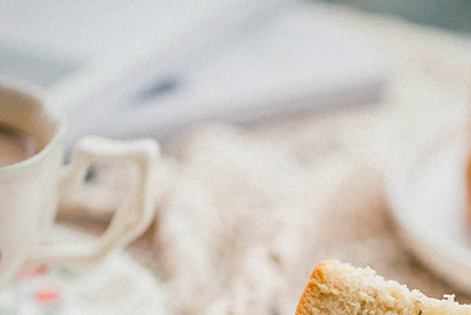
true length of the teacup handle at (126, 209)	4.8 centimetres
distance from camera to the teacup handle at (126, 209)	50.4 centimetres
